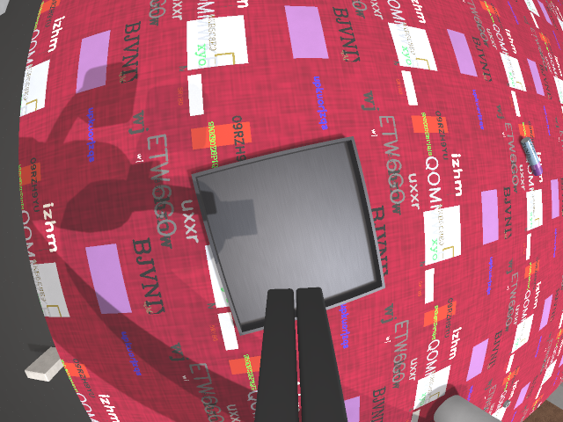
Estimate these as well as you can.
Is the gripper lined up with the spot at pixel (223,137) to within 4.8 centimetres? No
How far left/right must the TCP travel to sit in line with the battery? Right by 29.8 centimetres
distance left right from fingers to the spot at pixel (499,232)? Right by 23.4 centimetres
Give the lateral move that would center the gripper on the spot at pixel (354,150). Right by 4.7 centimetres
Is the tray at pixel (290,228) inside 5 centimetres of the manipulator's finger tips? No
